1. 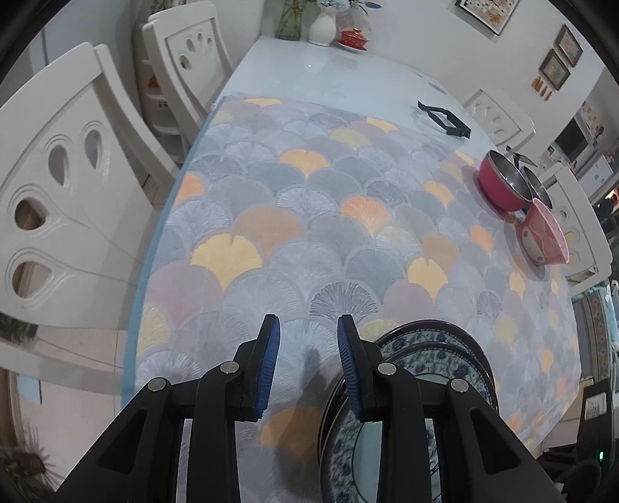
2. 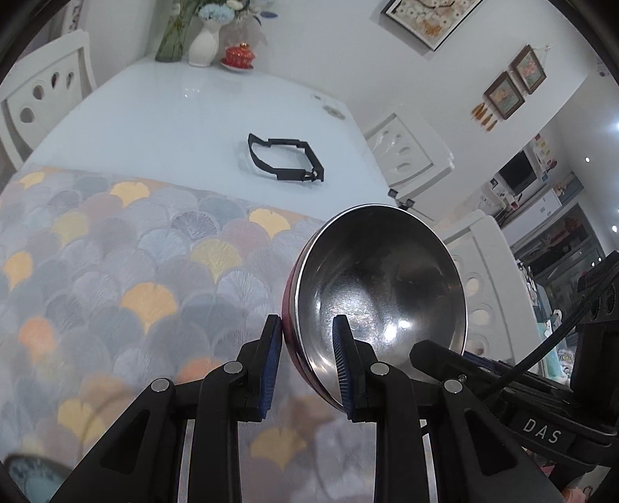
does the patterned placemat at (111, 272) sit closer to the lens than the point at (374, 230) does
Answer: No
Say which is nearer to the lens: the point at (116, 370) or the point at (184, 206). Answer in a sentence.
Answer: Looking at the point at (116, 370) and the point at (184, 206), what sits nearer the lens is the point at (116, 370).
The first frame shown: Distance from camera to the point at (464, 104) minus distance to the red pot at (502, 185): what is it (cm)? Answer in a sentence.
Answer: The front-to-back separation from the red pot at (502, 185) back to the point at (464, 104) is 45.0 cm.
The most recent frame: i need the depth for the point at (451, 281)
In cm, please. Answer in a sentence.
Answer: From where the picture was taken, the point at (451, 281) is about 14.8 cm away.
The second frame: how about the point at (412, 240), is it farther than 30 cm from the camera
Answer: No
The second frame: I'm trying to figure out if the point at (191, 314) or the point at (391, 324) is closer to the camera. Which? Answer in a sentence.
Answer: The point at (191, 314) and the point at (391, 324) differ in depth, and the closer of them is the point at (391, 324).
